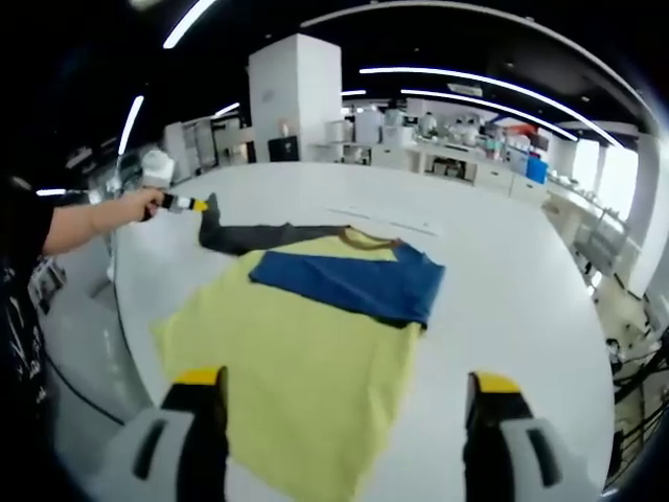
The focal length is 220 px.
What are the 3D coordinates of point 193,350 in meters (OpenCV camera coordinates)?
(-0.205, 0.112, 0.236)

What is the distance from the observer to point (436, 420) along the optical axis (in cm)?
16.7

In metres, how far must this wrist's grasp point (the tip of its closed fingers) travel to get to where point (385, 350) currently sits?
0.124

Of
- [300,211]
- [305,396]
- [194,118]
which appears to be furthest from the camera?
[194,118]

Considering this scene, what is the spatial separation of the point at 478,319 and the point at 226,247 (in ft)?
1.646

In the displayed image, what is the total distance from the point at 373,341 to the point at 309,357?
0.254 ft

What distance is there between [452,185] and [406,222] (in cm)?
46.9

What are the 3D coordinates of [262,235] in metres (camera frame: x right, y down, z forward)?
(-0.182, -0.075, 0.469)

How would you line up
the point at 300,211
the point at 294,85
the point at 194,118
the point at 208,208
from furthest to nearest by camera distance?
the point at 194,118 > the point at 294,85 > the point at 300,211 > the point at 208,208

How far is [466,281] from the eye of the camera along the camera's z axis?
12.92 inches

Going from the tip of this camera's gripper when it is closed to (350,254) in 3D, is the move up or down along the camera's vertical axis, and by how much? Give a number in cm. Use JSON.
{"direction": "up", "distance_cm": 8.2}

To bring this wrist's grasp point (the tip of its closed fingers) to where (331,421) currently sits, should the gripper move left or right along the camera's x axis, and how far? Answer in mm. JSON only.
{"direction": "left", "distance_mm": 23}

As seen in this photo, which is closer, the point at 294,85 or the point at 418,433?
the point at 418,433

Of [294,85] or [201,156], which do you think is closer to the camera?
[294,85]

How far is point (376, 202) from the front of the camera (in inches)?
24.19

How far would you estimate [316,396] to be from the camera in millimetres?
199

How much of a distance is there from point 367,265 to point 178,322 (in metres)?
0.334

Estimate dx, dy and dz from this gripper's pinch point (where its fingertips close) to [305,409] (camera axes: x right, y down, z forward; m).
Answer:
(-0.049, 0.086, 0.060)

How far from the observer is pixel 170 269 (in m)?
0.391

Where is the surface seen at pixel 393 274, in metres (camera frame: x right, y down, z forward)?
(0.080, 0.009, 0.349)

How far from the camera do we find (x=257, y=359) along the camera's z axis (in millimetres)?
235

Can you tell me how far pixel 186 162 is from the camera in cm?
380.5

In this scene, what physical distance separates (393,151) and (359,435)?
8.197 ft

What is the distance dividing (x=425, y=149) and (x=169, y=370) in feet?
8.428

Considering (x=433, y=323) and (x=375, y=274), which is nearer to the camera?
(x=433, y=323)

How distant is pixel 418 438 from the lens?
0.508 ft

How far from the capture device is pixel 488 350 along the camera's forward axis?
22.2 centimetres
